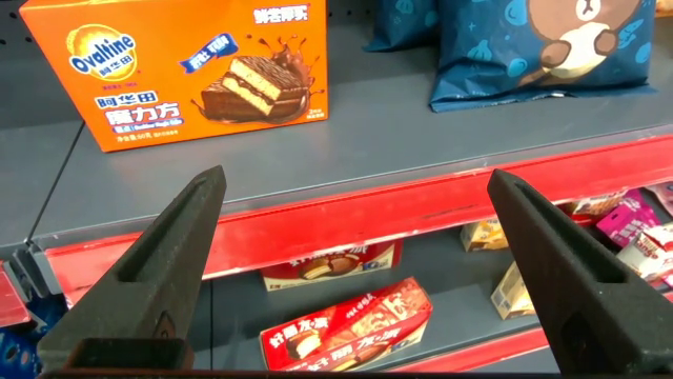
[INFO] the orange cardboard box at pixel 179,68 range from camera: 23.7 cm.
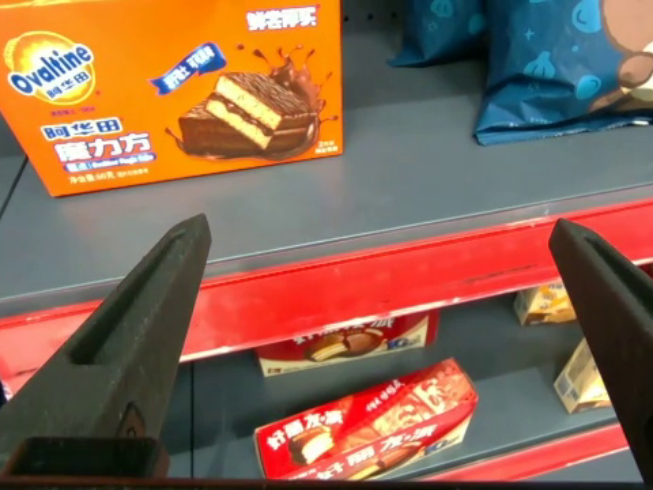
[INFO] the orange box at pixel 150,95 range from camera: 24.5 cm.
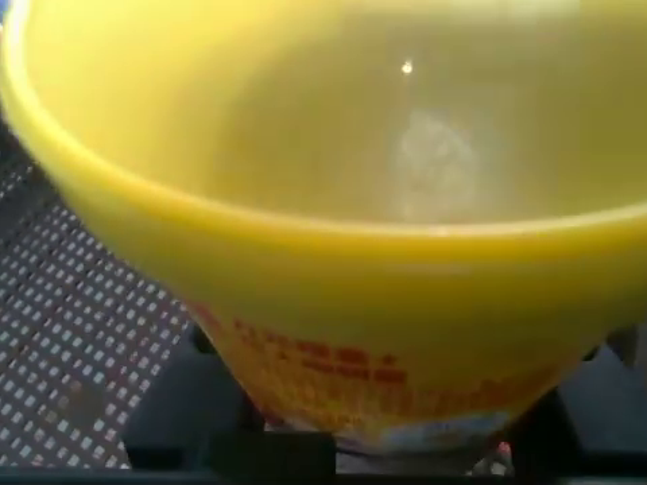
[INFO] the point at 111,337 range from camera: 29.5 cm.
